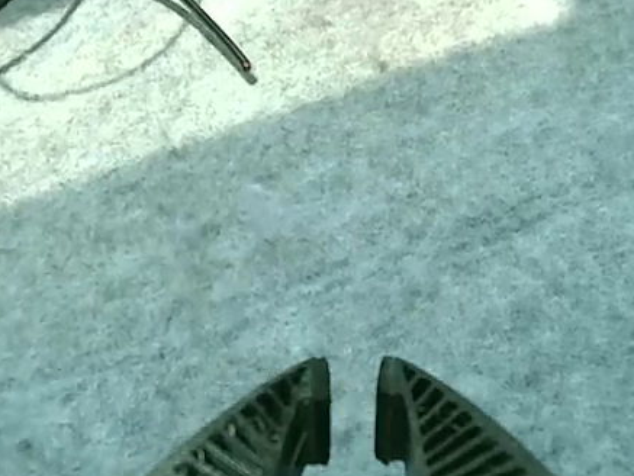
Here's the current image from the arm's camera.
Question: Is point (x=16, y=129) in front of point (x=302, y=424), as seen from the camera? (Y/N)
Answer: N

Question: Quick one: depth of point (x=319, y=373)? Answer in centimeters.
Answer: 12.3 centimeters

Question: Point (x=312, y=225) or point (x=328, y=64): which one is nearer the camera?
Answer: point (x=312, y=225)

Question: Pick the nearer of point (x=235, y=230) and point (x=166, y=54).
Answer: point (x=235, y=230)

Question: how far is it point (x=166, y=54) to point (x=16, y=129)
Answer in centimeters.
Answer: 6.0 centimeters

